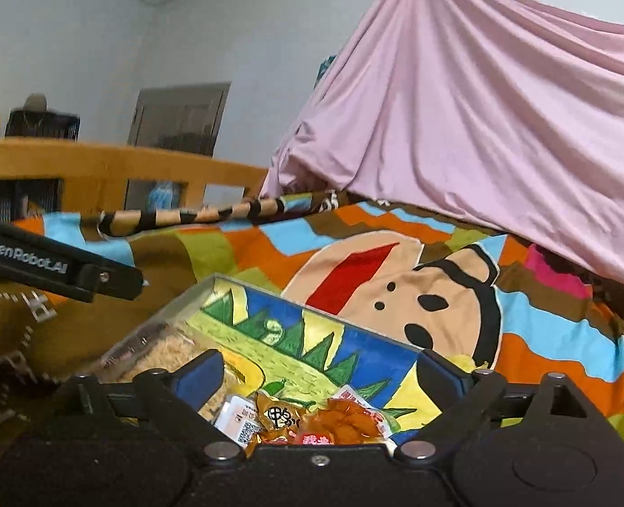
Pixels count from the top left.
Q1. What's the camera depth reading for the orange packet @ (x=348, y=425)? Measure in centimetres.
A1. 25.0 centimetres

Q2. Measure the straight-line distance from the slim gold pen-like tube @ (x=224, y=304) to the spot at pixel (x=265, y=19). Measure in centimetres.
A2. no slim gold pen-like tube visible

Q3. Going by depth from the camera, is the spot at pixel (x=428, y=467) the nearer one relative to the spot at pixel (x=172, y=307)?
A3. yes

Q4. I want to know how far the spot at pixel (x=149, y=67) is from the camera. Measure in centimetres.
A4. 178.6 centimetres

